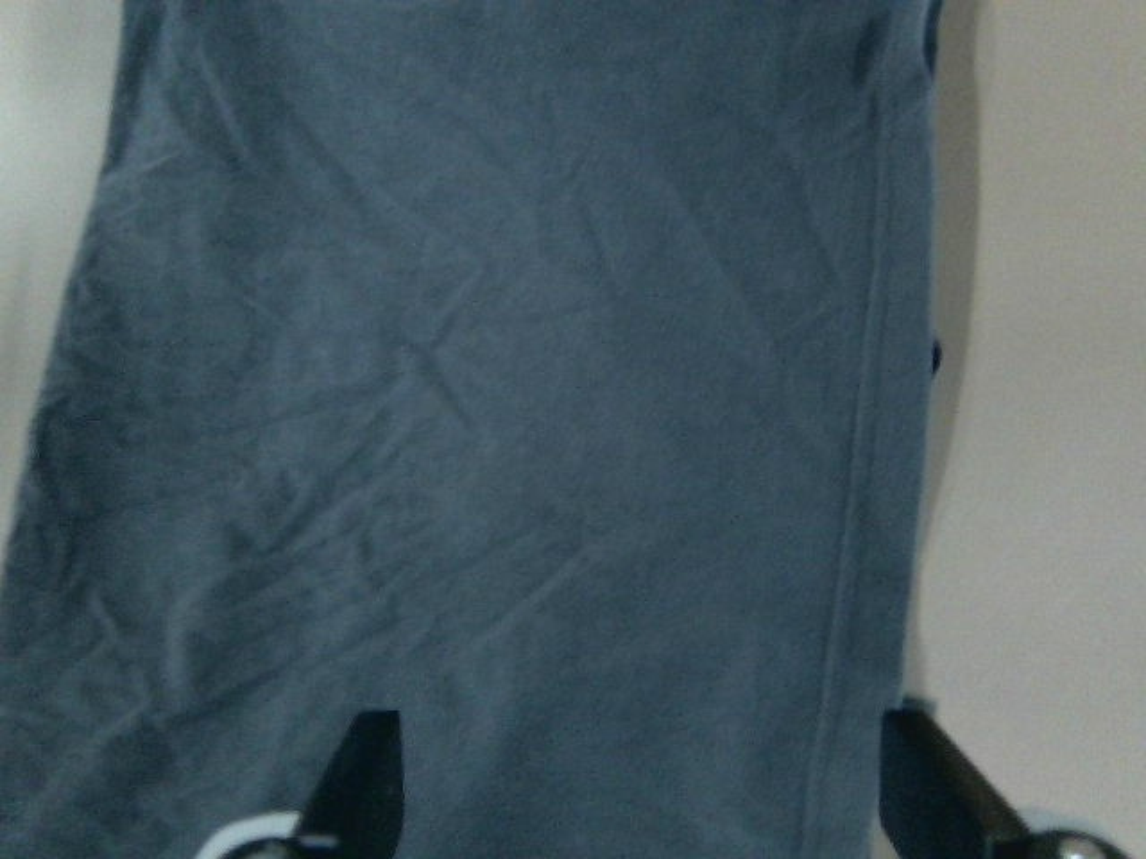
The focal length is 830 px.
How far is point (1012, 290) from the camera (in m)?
0.27
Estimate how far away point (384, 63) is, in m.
0.35
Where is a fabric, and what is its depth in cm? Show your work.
Position in the image: (484, 403)
Opposite edges: (33, 429), (923, 429)
Span in pixels = 923 − 33 = 890 px
True span ≈ 33.5 cm
Depth = focal length × true span / span in pixels = 830 × 33.5 / 890 = 31.2 cm
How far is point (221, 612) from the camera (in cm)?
30.1
